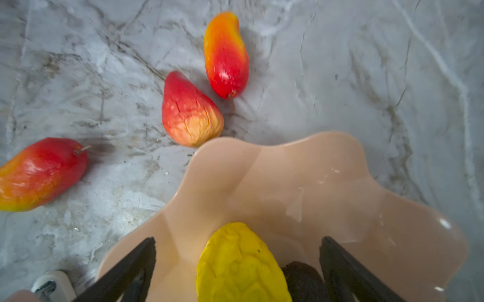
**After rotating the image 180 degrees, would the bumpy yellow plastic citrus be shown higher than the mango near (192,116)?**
yes

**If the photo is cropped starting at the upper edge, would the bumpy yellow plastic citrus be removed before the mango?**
no

